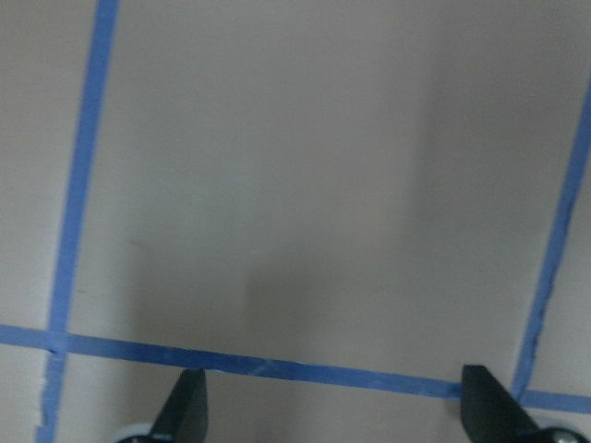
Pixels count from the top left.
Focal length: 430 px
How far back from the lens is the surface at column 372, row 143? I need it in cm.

Roughly 21 cm from the viewpoint.

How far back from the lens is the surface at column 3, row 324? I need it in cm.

Roughly 21 cm from the viewpoint.

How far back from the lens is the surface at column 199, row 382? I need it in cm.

Roughly 14 cm from the viewpoint.

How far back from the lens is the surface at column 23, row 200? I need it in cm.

Roughly 20 cm from the viewpoint.

